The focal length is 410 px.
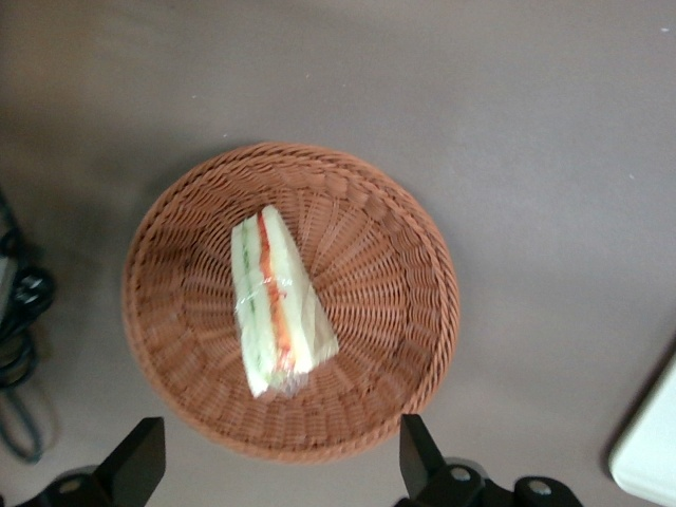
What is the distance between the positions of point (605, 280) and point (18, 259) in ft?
1.854

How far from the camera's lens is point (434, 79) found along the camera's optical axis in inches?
13.89

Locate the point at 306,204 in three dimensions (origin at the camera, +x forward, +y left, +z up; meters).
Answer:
(0.367, 0.031, 0.049)

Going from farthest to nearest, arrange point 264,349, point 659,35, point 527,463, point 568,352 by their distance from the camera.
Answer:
point 527,463 → point 568,352 → point 659,35 → point 264,349

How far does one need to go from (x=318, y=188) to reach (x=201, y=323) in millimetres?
175

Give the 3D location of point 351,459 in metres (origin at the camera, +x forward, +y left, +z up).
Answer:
(0.447, -0.011, -0.220)

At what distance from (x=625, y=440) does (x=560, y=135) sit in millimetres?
322

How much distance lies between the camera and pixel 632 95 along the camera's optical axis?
1.149 feet

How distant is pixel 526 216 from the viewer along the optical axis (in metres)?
0.377

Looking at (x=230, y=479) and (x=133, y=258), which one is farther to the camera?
(x=230, y=479)

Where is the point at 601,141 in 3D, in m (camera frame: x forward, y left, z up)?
(0.360, -0.230, 0.104)

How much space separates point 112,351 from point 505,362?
0.405 meters

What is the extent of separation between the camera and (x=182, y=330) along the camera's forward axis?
39.6 cm

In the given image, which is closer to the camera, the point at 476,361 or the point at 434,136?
the point at 434,136

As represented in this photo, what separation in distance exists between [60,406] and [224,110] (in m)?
0.364

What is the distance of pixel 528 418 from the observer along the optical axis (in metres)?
0.427

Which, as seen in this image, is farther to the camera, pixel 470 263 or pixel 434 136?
pixel 470 263

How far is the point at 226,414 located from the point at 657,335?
16.84 inches

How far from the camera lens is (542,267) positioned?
389 millimetres

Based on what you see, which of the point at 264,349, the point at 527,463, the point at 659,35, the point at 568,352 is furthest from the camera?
the point at 527,463

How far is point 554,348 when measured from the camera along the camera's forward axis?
0.407m

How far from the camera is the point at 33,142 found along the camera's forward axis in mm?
377

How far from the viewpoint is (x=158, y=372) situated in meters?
0.374
